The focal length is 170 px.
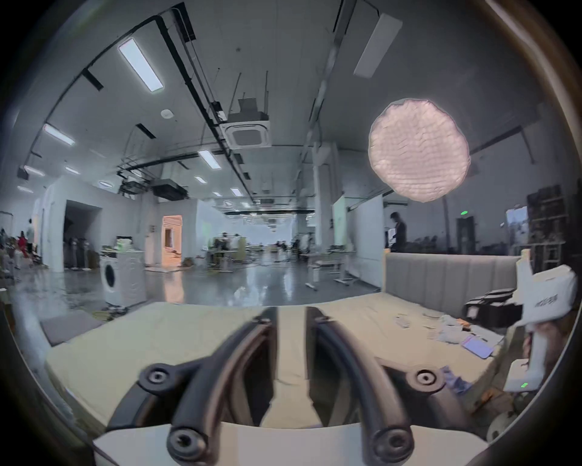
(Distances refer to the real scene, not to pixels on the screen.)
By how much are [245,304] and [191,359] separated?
7.421 ft

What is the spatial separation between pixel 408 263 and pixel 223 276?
4.98 meters

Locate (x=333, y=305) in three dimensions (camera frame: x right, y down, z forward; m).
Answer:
(0.314, 0.534, 1.189)

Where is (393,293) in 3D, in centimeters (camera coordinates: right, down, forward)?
(83.1, 48.6, 120.3)

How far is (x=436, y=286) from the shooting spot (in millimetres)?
777

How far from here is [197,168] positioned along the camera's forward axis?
7.09m

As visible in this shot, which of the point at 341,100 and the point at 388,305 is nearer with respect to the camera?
the point at 388,305

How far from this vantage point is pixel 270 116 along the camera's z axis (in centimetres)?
502.8

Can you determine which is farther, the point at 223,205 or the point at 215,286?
the point at 223,205

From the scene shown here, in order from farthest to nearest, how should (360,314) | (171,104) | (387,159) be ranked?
(171,104) > (387,159) > (360,314)

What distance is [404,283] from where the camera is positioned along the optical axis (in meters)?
1.08

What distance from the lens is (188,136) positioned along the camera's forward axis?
5.19m

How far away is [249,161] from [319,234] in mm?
4921

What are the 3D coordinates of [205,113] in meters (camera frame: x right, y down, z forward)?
(-1.785, -2.508, 2.761)

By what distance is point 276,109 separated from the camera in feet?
15.40

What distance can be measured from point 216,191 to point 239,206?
1.35 metres

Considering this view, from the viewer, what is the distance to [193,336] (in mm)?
678

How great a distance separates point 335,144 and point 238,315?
752.3cm

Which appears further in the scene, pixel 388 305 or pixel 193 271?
pixel 193 271

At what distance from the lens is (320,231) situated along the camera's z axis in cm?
649.3

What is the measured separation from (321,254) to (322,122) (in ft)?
15.85

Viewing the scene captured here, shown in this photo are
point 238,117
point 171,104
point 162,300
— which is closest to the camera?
point 162,300

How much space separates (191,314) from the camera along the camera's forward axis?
96.6cm
